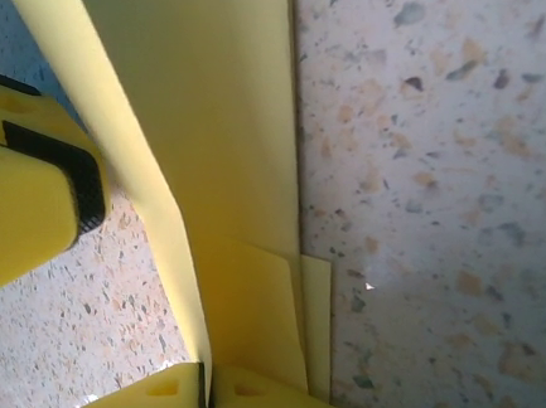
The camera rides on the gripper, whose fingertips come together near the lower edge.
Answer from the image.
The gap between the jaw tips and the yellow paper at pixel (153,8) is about 2.7 in.
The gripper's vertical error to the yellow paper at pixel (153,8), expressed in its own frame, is 2.6 in up.
